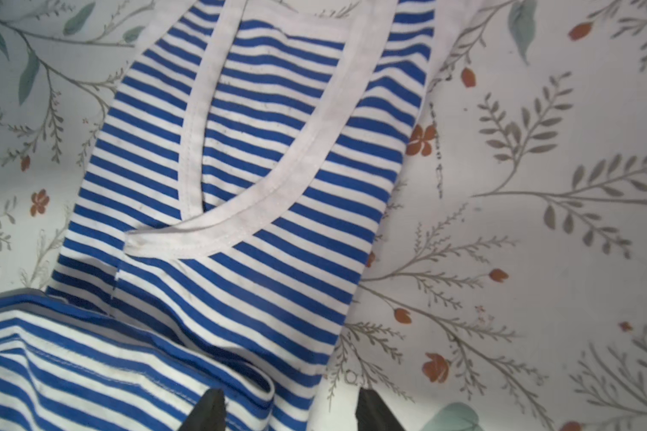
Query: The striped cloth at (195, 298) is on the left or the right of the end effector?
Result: Left.
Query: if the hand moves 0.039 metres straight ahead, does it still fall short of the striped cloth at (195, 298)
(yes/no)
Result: Yes.
